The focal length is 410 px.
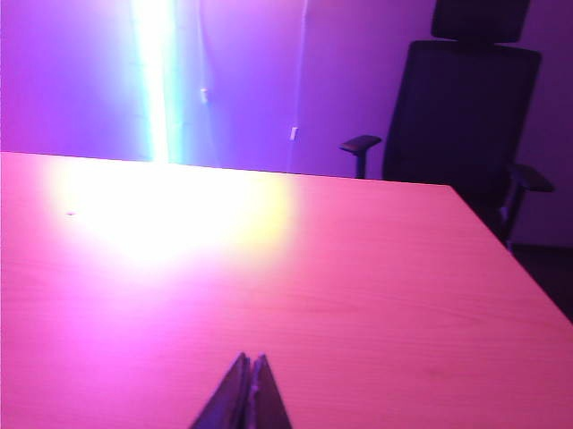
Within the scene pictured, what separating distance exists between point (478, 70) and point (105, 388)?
57.61 inches

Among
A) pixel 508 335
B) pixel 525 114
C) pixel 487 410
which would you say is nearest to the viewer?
pixel 487 410

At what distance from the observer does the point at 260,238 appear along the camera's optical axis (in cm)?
50.4

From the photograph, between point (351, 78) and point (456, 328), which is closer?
point (456, 328)

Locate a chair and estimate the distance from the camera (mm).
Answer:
[466,124], 1428 mm

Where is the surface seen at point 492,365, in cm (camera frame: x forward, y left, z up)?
(33.3, -16.4, -12.4)

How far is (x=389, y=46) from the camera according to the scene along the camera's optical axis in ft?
5.434

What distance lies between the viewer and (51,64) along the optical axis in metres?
1.733

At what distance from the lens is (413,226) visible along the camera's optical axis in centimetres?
56.1

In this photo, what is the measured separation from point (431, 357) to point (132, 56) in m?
1.750

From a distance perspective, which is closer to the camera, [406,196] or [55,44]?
[406,196]

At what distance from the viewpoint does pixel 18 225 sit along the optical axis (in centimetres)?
49.4

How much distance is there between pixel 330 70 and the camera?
1710 mm

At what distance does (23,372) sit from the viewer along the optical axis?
0.297 m

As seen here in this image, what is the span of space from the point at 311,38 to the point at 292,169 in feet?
1.881

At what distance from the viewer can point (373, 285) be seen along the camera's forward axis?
1.399 feet

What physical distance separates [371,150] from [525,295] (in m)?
1.489

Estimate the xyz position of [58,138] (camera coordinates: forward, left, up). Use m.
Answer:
(1.910, 1.087, 0.347)
